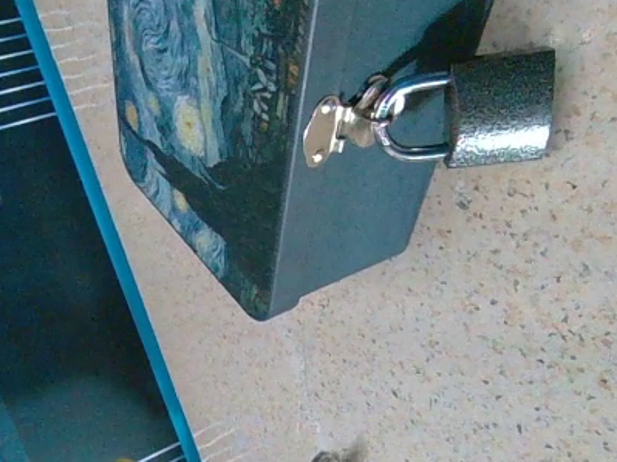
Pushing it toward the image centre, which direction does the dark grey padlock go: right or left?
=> left
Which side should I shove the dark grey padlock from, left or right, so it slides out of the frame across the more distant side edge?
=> right
